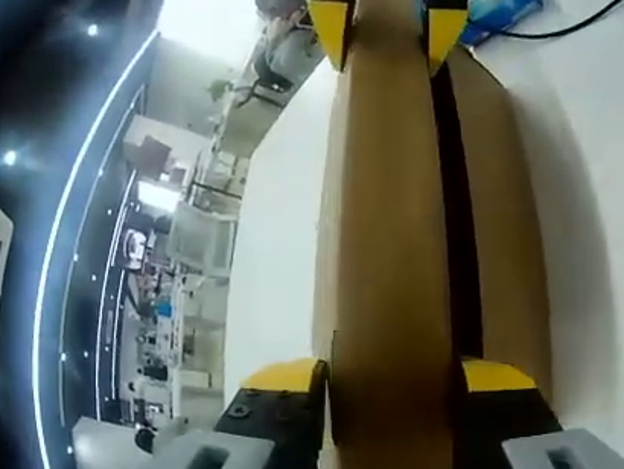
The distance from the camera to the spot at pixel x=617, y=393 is 10.4 cm.
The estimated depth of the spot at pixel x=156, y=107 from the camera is 553.3 cm.
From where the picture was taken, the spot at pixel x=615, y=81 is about 13.2 cm away.
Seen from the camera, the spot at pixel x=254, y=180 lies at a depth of 101.2 cm.
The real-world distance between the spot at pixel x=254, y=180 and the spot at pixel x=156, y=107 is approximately 589.8 cm.
